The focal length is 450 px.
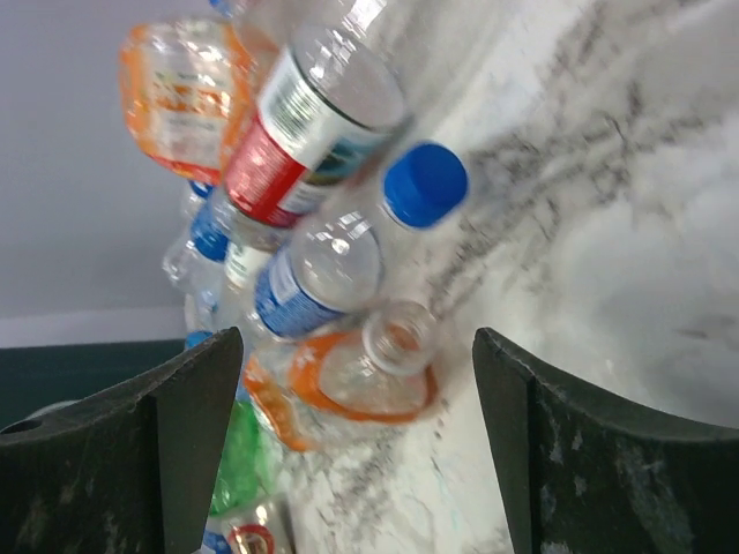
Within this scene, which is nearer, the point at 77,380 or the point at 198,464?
the point at 198,464

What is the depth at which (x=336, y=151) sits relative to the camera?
0.698ft

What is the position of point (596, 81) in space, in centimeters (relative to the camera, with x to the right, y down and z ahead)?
(7.3, -6.5, 14.6)

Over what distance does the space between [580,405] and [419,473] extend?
7.16 inches

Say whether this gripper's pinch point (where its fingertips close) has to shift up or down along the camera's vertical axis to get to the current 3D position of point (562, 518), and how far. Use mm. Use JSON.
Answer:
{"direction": "down", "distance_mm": 23}

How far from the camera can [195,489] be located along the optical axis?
0.11 meters

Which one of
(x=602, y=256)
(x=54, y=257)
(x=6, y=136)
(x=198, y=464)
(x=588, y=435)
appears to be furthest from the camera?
(x=54, y=257)

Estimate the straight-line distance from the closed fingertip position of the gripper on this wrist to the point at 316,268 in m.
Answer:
0.07

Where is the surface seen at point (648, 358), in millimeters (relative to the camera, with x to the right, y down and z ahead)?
(84, 24, 136)

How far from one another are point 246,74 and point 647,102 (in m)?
0.26

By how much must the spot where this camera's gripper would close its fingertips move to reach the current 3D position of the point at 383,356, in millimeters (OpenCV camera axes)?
(10, 12, 39)

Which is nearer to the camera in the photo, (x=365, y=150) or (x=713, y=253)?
(x=713, y=253)

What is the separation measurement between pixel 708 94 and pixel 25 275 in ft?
3.06

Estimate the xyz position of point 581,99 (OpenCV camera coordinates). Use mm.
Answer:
(70, -61, 151)

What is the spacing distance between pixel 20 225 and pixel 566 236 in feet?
2.52

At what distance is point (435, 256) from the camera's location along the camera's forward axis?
0.22 m

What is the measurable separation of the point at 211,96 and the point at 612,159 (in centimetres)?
29.9

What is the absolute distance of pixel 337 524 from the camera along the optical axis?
1.113 feet

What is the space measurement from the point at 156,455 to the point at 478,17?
0.647 feet

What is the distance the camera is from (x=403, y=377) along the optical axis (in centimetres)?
19.2

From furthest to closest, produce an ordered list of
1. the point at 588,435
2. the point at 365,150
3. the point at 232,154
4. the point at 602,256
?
the point at 232,154
the point at 365,150
the point at 602,256
the point at 588,435

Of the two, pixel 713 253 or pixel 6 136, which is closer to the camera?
pixel 713 253

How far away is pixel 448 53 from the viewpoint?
0.21 meters

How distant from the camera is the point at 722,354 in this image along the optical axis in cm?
11.9

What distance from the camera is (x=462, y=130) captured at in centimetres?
20.1

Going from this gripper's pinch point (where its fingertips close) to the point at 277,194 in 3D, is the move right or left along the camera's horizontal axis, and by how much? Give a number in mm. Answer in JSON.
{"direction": "left", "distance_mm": 44}

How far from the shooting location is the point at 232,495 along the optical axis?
1.486 ft
